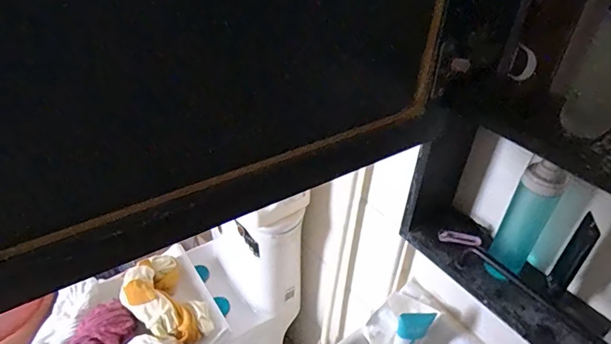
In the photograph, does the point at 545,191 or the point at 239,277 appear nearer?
the point at 545,191

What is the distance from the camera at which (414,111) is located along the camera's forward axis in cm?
45.5

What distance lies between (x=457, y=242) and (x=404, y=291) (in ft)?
0.798

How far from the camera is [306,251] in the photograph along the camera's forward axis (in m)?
1.190

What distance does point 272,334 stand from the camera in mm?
1223

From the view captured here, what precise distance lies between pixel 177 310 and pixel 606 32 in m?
1.067

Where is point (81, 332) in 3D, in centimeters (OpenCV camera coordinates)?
(-54.2, 38.9, 102.6)

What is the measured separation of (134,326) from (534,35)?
3.535 ft

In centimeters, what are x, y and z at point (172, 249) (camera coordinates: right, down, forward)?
(-40.7, 23.7, 129.7)

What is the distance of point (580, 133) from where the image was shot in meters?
0.422

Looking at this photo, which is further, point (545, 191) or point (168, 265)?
point (168, 265)

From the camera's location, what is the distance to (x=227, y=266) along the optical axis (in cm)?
132.2

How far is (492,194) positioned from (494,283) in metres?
0.125

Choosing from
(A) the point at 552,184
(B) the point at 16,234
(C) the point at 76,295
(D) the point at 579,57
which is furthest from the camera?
(C) the point at 76,295

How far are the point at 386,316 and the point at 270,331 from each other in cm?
55.6

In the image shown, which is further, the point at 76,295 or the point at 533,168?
the point at 76,295

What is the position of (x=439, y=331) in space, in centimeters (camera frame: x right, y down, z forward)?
(24.7, 29.2, 77.9)

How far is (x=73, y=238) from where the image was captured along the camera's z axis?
12.29 inches

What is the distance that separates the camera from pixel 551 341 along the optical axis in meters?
0.498

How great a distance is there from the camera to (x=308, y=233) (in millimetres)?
1160

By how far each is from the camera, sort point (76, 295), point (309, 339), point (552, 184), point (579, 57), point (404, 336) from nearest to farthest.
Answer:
1. point (579, 57)
2. point (552, 184)
3. point (404, 336)
4. point (76, 295)
5. point (309, 339)

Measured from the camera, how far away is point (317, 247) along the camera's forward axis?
118.0cm

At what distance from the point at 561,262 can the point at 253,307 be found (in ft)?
2.953
